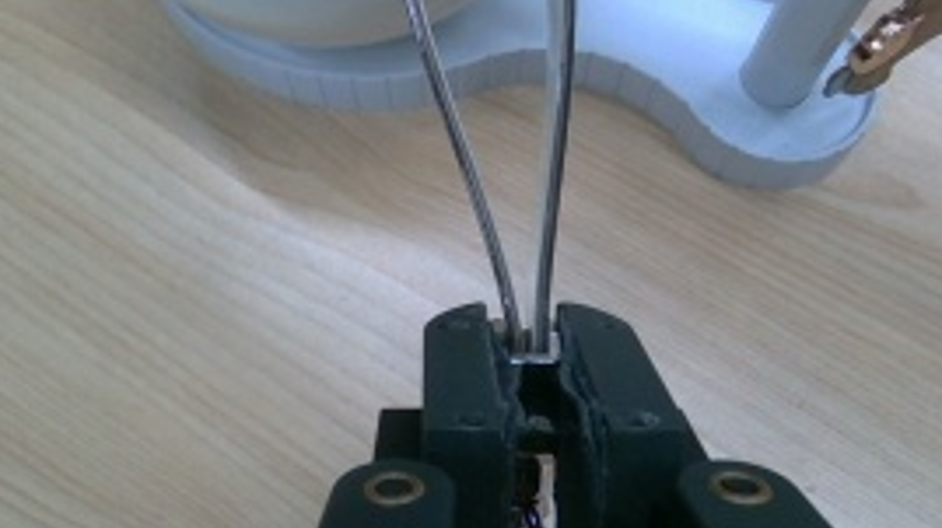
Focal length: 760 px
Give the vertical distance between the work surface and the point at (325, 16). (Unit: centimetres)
5.7 cm.
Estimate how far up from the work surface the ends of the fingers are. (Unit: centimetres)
9.2 cm.
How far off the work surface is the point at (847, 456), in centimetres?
0.0 cm.
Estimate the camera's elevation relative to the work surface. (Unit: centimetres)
20.1 cm.
